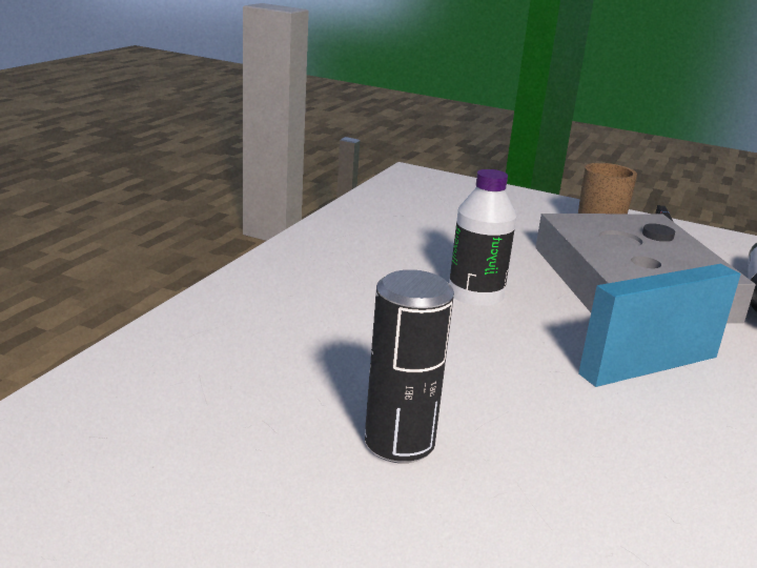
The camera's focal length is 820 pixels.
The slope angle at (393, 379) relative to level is 90°.
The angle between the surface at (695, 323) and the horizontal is 90°.
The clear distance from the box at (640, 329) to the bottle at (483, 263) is 140 millimeters.
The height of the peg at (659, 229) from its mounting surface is 8 millimeters.
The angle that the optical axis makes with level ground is 25°.
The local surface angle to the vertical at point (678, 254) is 90°.
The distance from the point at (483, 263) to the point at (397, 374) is 284 millimeters.
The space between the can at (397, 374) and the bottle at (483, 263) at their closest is 228 millimeters.
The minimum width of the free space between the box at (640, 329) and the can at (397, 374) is 171 millimeters.
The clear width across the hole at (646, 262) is 31 millimeters.
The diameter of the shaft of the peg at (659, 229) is 34 millimeters.
